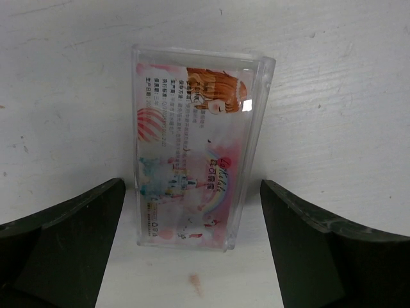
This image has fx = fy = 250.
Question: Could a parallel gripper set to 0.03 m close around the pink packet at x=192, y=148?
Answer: No

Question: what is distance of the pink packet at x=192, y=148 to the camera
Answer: 4.9 in

